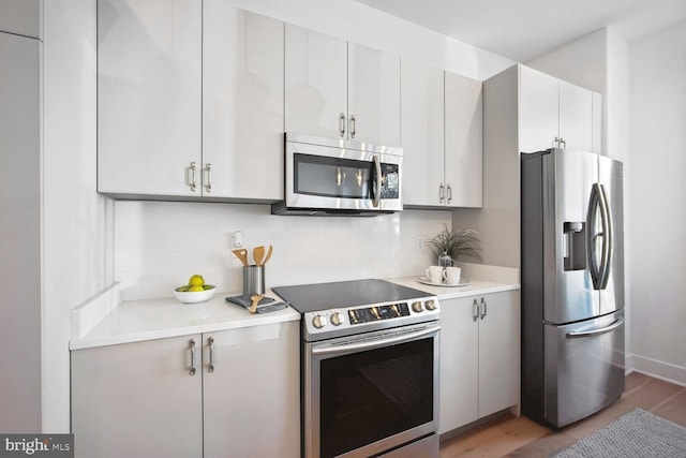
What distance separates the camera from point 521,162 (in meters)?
2.35

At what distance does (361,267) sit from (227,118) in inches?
54.4

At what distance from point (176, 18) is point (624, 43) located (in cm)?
367

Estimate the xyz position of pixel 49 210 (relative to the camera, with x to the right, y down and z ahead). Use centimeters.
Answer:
(-92, -6, 104)

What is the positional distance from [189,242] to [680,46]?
13.4 ft

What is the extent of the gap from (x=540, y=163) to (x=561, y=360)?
50.9 inches

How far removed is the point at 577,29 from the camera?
2.81 meters

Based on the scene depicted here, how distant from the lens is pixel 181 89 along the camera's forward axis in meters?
1.61

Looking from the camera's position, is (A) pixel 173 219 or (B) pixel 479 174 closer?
(A) pixel 173 219

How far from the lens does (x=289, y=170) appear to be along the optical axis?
1812 mm

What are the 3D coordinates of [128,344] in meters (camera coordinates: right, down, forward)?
(-0.82, 0.44, 1.25)

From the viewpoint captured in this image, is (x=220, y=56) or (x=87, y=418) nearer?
(x=87, y=418)

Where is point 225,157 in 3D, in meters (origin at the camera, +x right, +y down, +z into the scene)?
(-0.61, -0.37, 1.70)

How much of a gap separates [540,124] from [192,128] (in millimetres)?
2367

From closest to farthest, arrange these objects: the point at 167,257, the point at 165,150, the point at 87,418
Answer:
the point at 87,418, the point at 165,150, the point at 167,257

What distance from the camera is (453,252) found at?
2.69 meters

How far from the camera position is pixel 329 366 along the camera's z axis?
1.55 meters

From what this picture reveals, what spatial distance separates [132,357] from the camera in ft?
4.13

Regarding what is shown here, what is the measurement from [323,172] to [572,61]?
2764mm

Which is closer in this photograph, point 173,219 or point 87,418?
point 87,418

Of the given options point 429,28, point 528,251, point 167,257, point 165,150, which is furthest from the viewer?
point 429,28

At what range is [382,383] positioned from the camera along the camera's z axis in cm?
168

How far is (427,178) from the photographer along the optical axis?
2371mm
